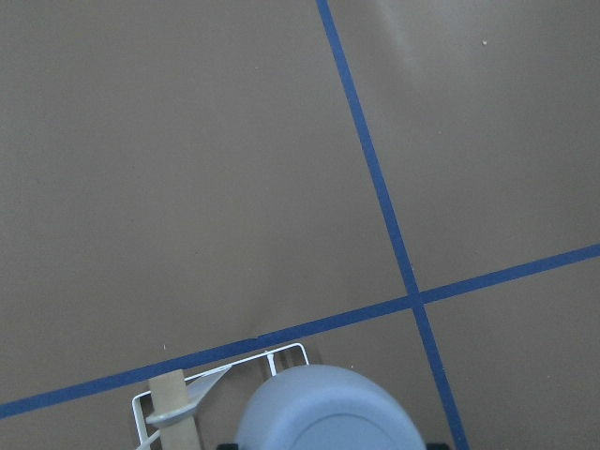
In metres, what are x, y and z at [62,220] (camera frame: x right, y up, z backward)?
(-0.196, 0.005, -0.359)

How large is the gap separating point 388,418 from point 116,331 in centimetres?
24.8

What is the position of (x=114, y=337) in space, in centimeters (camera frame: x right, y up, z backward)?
(-14.5, -8.6, -34.0)

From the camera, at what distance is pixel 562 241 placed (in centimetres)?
37.4

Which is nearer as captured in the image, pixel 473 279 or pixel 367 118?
pixel 473 279

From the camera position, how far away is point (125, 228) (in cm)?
36.0

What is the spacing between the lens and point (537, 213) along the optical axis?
14.90 inches

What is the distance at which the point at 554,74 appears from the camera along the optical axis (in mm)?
410

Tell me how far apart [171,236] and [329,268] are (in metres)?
0.134

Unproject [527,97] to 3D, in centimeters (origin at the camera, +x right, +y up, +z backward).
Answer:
(21.1, 12.0, -40.3)

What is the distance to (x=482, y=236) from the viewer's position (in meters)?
0.372

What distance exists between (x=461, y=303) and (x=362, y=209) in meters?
0.112

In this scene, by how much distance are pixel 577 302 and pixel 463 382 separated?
120 mm

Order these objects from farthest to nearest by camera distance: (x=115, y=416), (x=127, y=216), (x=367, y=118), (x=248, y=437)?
(x=367, y=118) → (x=127, y=216) → (x=115, y=416) → (x=248, y=437)

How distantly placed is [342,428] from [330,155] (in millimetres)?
262

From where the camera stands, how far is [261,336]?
346mm

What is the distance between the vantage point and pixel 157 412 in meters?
0.170

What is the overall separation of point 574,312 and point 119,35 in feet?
1.530

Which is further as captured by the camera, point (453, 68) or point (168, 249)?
point (453, 68)

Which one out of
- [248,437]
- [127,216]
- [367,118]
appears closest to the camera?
[248,437]

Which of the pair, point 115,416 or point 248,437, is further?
point 115,416

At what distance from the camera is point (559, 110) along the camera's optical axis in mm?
401

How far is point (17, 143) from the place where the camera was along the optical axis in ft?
1.219
